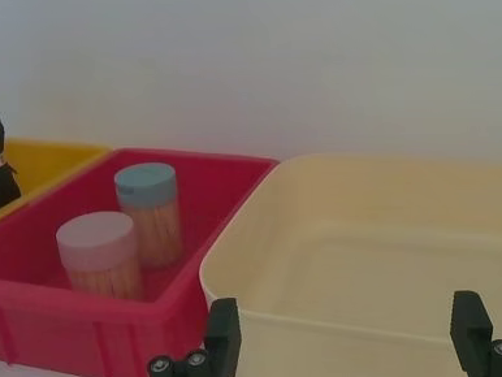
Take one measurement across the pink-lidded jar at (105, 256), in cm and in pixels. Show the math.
True size ≈ 4.6 cm
Edge pixels: (63, 262), (136, 253)
Size in pixels = sqrt((136 - 63)^2 + (262 - 253)^2) = 74 px
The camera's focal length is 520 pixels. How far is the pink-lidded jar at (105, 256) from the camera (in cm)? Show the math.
Distance from the camera = focal length * true size / size in pixels = 520 * 4.6 / 74 = 32.3 cm
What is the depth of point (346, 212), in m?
0.51
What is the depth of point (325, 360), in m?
0.27
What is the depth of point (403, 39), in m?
0.48
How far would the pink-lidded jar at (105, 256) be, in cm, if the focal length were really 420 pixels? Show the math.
Distance from the camera = focal length * true size / size in pixels = 420 * 4.6 / 74 = 26.1 cm
